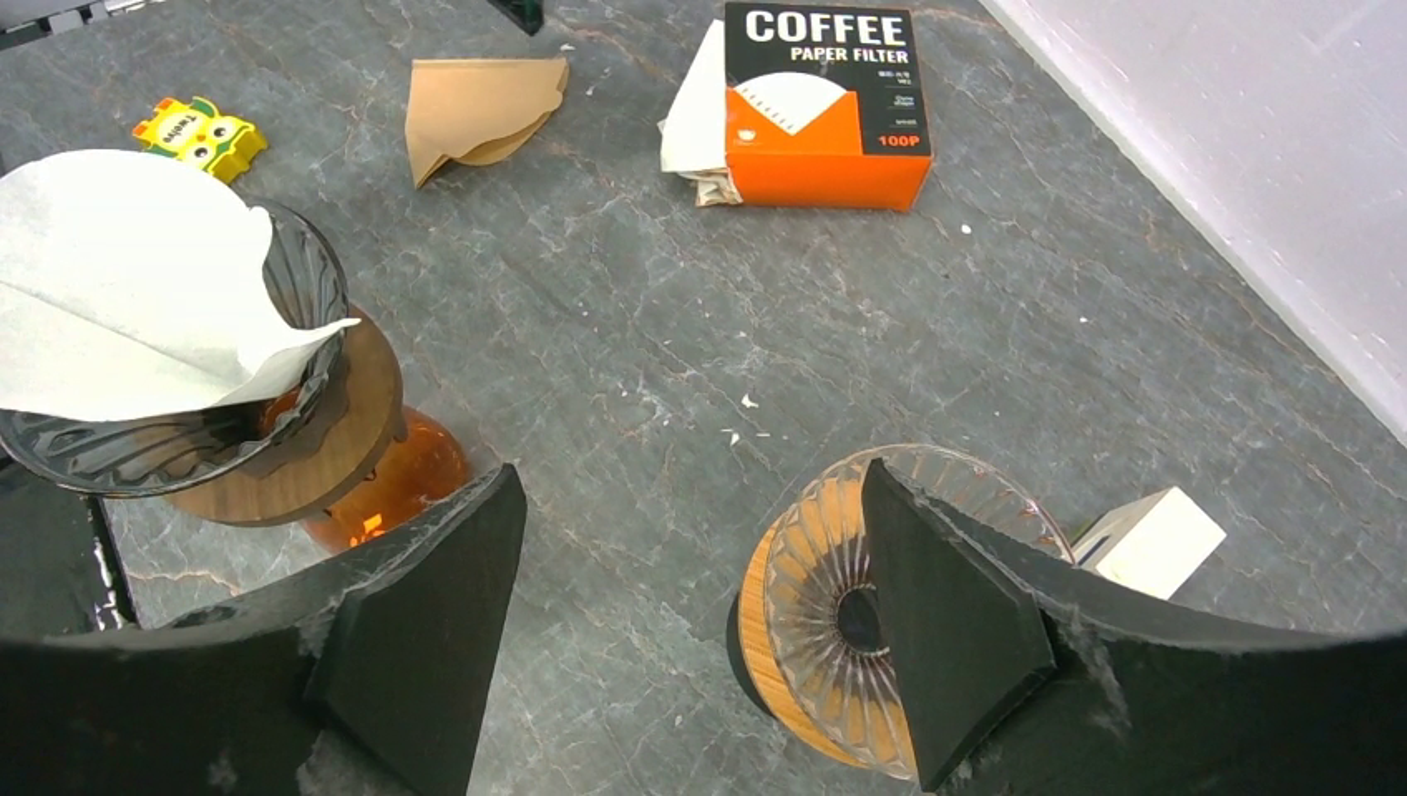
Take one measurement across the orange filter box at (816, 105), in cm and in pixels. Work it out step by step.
Actual span ≈ 12.7 cm
Edge pixels: (727, 102), (925, 110)
Span in the image = √((925 - 727)² + (110 - 102)²) = 198 px
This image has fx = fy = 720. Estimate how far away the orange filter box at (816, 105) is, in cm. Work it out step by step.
Depth = focal length · actual span / span in the image = 720 · 12.7 / 198 = 46.2 cm
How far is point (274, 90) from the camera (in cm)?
51.4
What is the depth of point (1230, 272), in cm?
49.3
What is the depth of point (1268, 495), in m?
0.434
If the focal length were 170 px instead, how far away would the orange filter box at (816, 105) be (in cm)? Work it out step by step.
Depth = focal length · actual span / span in the image = 170 · 12.7 / 198 = 10.9 cm
